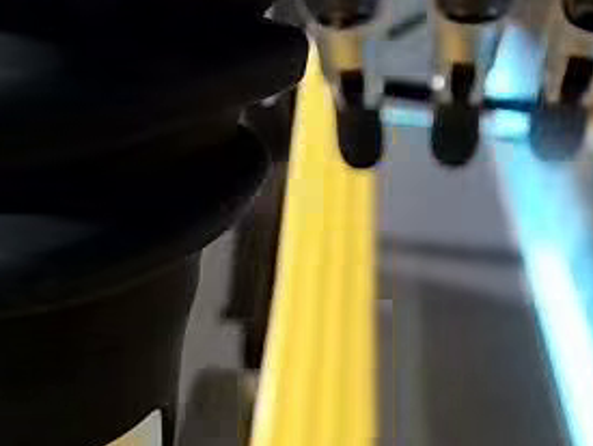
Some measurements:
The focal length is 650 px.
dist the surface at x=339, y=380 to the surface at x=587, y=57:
25.9 cm.
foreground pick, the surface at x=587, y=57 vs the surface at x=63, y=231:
The surface at x=63, y=231.
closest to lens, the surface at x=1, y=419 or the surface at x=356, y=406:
The surface at x=1, y=419.
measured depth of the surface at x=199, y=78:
6.2 cm.
